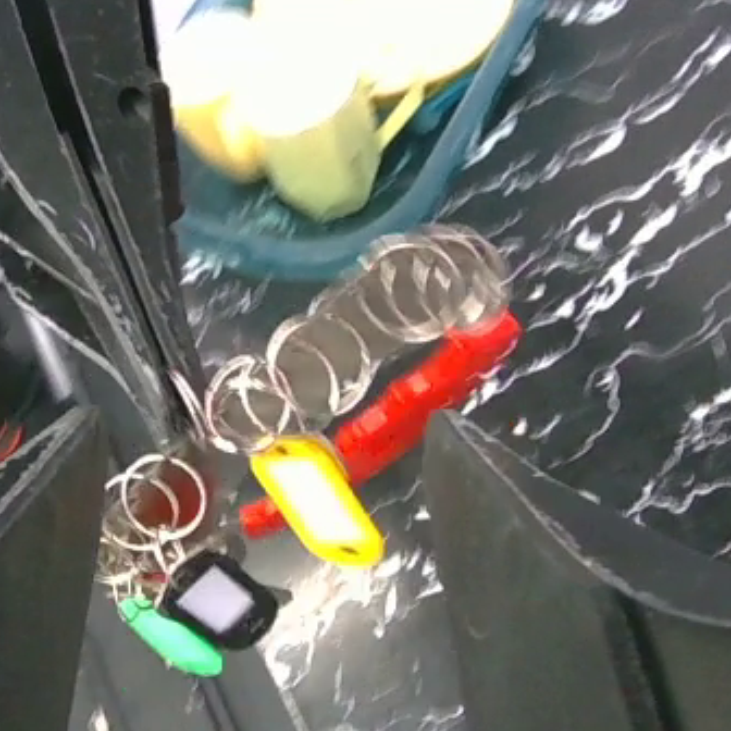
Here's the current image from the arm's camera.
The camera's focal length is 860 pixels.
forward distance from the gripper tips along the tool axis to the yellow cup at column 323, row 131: 33.7 centimeters
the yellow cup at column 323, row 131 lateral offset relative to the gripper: 3.3 centimeters to the right
